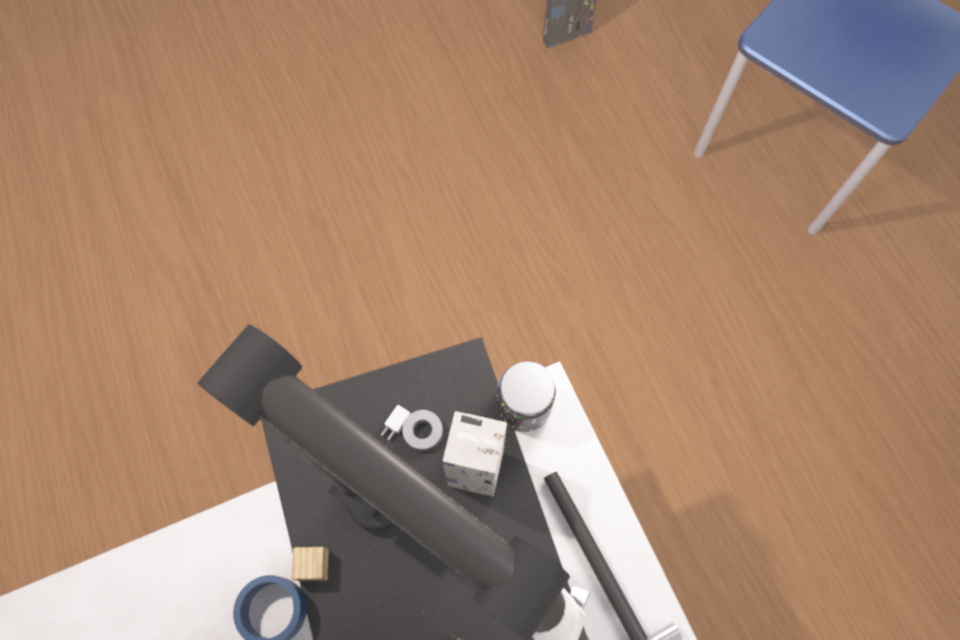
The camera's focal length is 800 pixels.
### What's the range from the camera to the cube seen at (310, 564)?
Its depth is about 117 centimeters.

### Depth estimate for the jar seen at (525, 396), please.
It's about 119 centimeters away.

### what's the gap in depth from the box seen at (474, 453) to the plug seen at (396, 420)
Approximately 20 centimeters.

